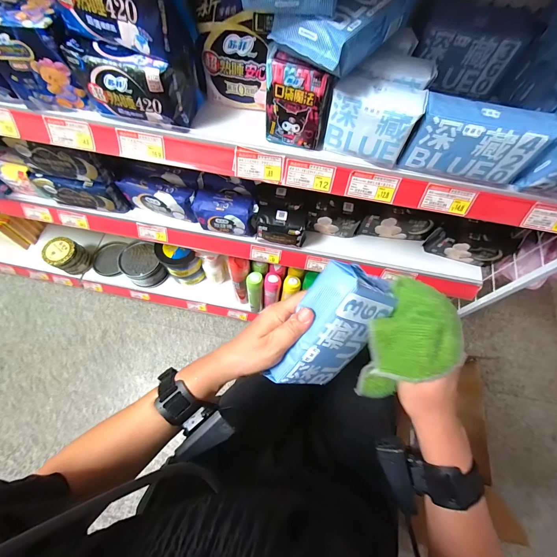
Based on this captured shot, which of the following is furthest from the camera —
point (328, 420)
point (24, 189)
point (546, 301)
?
point (546, 301)

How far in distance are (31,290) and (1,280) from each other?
131mm

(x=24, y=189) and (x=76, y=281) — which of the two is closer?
(x=24, y=189)

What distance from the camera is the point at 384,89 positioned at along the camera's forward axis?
0.35 metres

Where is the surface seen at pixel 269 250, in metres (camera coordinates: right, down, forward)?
(-0.021, -0.065, 0.662)

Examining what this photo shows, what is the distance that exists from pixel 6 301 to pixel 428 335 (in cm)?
141.6

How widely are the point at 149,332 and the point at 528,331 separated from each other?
4.858 ft

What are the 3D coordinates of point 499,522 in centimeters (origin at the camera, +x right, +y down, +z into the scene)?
(49.9, 55.2, 64.3)

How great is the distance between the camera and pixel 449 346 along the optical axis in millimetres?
278

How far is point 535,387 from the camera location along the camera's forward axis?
103.8 centimetres

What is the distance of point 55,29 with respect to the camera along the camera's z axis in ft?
1.13

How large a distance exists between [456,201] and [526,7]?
0.33 metres

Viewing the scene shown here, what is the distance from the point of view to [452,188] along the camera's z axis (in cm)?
41.2

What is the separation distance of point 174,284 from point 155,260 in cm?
21.4

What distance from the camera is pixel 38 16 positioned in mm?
337

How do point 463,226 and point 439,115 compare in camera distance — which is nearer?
point 439,115

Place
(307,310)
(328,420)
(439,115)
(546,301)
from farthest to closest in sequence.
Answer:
(546,301)
(328,420)
(439,115)
(307,310)

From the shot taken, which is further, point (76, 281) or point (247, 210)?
point (76, 281)

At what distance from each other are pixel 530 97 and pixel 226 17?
44.3 centimetres

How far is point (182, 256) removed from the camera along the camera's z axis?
2.963 ft

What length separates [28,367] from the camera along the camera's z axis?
1.00 m

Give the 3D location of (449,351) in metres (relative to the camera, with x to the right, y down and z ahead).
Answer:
(0.166, 0.071, 0.277)

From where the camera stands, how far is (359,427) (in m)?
0.54
